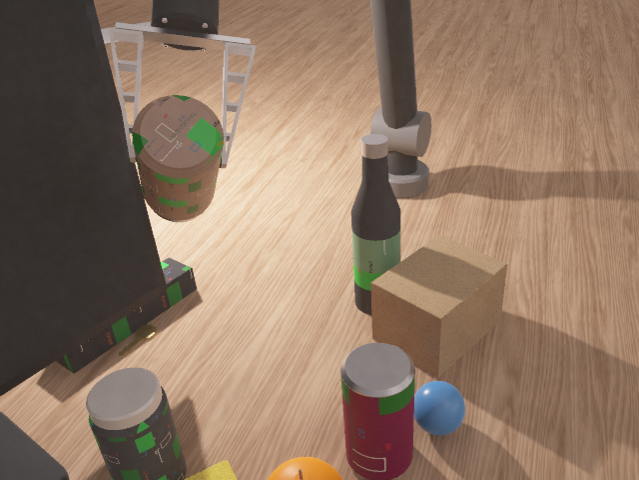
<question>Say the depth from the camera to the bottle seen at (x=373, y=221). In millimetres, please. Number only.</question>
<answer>698</answer>
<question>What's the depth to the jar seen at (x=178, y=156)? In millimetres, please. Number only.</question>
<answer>451</answer>
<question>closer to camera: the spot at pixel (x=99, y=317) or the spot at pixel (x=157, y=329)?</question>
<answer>spot at pixel (x=99, y=317)</answer>
